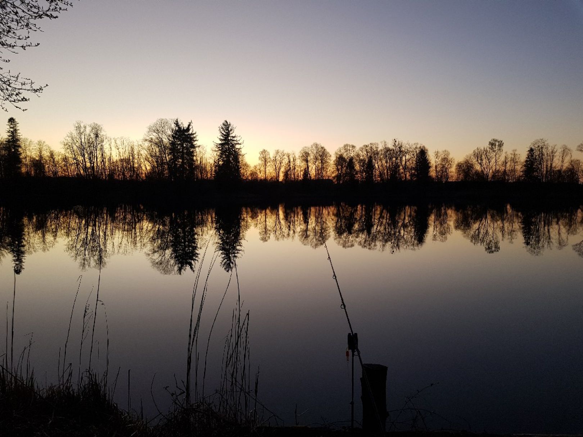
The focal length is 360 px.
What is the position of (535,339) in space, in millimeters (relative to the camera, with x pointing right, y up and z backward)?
(4930, -2441, -7270)

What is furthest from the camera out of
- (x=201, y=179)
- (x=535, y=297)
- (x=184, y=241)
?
(x=201, y=179)

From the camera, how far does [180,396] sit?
5066mm

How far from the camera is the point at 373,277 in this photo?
12.9m

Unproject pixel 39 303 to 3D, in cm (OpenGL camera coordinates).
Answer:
(-695, -235, -991)

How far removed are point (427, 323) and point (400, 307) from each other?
1239 millimetres

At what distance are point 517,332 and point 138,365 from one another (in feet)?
24.8

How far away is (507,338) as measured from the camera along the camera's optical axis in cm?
732

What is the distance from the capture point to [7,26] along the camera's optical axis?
539 centimetres

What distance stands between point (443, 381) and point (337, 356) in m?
1.80

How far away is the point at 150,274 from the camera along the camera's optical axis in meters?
13.5

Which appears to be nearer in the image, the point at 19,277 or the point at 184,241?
the point at 19,277

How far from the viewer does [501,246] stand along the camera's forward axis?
19.1m

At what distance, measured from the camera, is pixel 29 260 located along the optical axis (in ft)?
50.2

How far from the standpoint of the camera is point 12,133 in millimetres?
58094

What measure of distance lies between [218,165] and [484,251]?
4799 centimetres

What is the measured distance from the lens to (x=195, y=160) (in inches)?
2584

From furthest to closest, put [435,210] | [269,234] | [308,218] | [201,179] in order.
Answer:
[201,179] > [435,210] > [308,218] > [269,234]

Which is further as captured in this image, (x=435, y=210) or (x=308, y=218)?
(x=435, y=210)

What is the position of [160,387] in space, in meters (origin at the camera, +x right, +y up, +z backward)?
(-1.99, -2.57, -5.47)

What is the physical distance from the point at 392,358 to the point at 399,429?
6.81 feet

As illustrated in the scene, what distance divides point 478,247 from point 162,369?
18.4 meters

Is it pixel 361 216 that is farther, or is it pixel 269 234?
pixel 361 216
